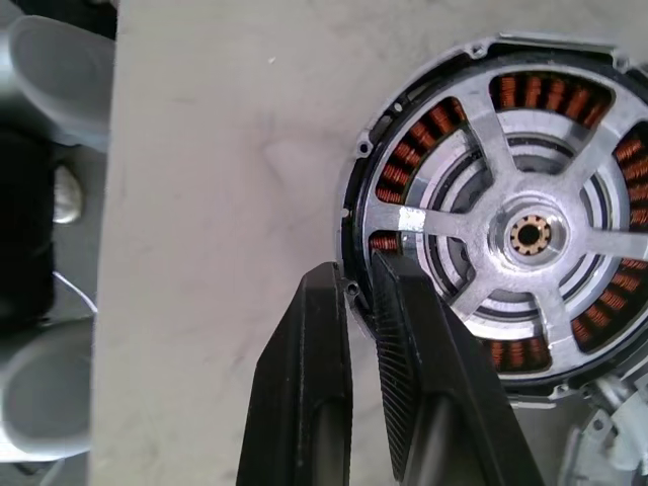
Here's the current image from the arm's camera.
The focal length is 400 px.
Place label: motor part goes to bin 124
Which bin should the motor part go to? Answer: Bin 124
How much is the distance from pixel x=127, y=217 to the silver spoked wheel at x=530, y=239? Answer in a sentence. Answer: I get 13.8 cm.
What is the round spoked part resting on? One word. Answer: Table
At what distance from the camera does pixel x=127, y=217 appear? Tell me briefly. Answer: Somewhere near 15.3 cm.
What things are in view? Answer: A round metal motor part with copper coils, black gripper jaws, a light tabletop, and some gray and dark objects off to the left.
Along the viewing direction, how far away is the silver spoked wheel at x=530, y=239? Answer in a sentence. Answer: It's 10.3 cm away.
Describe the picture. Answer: Black gripper jaws reach toward the edge of a round, spoked metal motor part with copper windings on a pale table.
